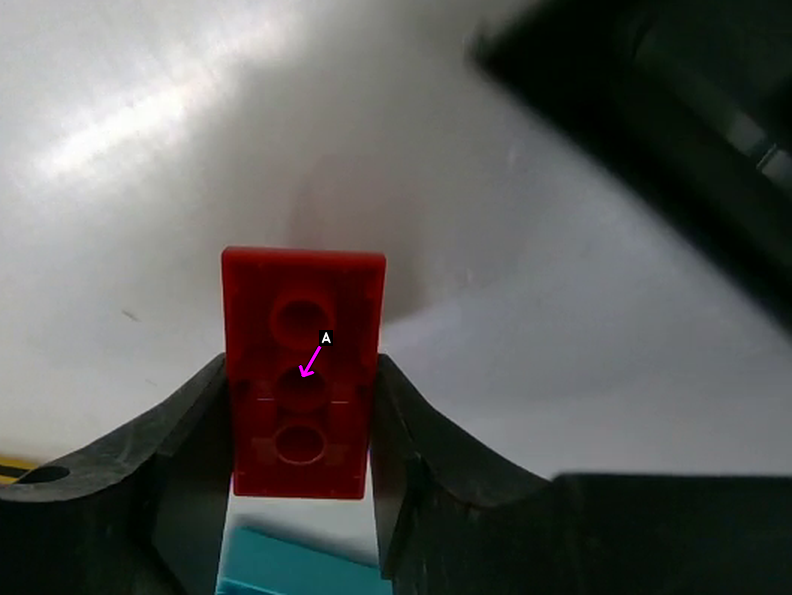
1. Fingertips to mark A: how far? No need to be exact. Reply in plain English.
Distance from the fingertips to mark A: 0.02 m.
